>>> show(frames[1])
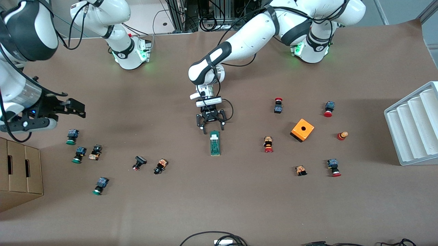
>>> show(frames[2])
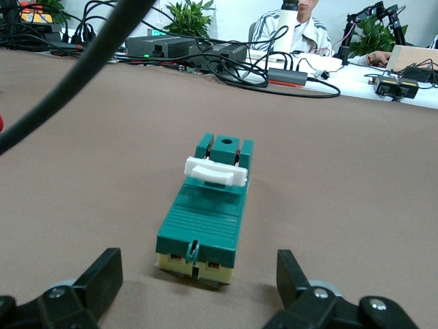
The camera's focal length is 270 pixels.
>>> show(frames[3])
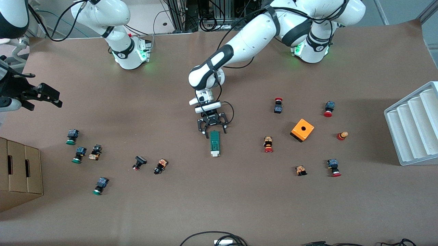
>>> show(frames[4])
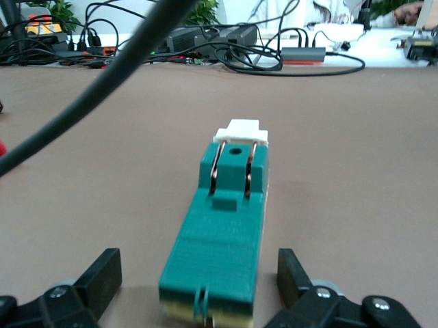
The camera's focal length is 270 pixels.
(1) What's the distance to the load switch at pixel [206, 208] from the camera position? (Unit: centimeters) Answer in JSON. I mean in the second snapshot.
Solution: {"estimate_cm": 16}
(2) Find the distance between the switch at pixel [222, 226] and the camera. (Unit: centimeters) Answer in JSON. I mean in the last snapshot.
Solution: {"estimate_cm": 14}
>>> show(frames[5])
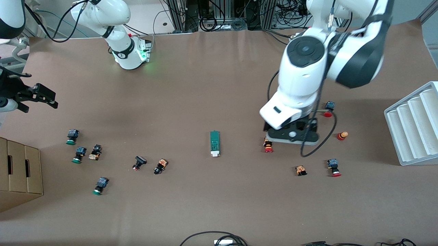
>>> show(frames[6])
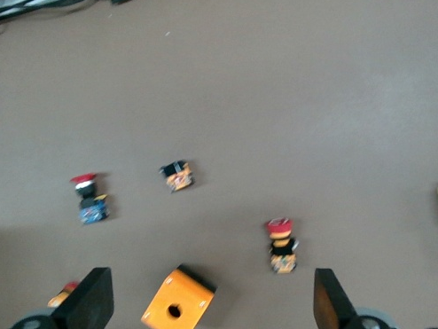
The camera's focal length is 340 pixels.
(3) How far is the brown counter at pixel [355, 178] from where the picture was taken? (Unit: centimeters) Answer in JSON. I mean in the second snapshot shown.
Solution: {"estimate_cm": 27}
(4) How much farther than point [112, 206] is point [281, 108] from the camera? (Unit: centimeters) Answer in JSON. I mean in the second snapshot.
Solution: {"estimate_cm": 25}
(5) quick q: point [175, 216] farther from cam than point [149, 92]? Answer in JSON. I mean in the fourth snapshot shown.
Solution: {"estimate": false}
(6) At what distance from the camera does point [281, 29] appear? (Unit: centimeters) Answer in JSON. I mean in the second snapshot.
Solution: {"estimate_cm": 83}
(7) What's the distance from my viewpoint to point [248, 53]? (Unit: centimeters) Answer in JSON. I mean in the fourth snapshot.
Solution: {"estimate_cm": 61}
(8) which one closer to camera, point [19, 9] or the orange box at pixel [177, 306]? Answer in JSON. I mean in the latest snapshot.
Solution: {"estimate": "orange box at pixel [177, 306]"}
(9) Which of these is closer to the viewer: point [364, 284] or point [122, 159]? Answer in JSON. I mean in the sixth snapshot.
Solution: {"estimate": "point [364, 284]"}
